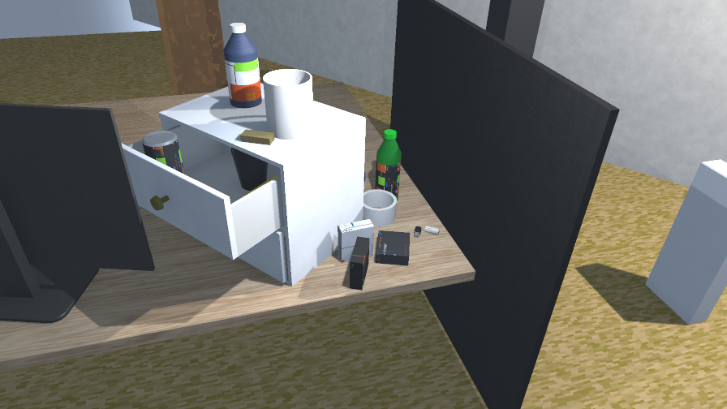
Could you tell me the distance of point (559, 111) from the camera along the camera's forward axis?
1104mm

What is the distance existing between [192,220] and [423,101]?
111.3 cm

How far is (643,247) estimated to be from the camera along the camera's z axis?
238.4cm

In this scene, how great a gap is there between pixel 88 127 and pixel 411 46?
4.234 ft

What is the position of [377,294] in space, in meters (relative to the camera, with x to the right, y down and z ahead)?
(0.030, 0.188, 1.068)

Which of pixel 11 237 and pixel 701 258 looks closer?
pixel 11 237

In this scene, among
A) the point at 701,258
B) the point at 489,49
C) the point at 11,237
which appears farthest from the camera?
the point at 701,258

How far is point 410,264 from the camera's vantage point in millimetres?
1128

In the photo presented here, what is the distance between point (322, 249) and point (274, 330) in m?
0.918

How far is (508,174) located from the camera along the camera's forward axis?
1341 mm

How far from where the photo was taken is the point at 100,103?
179.4 cm

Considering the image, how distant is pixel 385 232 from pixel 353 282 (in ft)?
0.567

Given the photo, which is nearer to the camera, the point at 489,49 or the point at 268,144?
the point at 268,144

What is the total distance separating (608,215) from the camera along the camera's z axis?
259.1cm

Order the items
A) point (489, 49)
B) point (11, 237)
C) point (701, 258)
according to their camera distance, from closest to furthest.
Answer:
point (11, 237) → point (489, 49) → point (701, 258)

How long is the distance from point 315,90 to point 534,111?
0.975 metres

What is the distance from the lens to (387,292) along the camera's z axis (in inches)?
42.28

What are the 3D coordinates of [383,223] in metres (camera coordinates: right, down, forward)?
(0.048, 0.046, 1.236)

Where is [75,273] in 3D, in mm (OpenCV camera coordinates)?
(-597, 144, 1061)

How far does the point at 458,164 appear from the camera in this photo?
1.623 metres

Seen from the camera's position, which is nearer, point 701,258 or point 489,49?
point 489,49

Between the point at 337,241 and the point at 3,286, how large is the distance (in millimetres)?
659

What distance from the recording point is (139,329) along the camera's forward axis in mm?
954
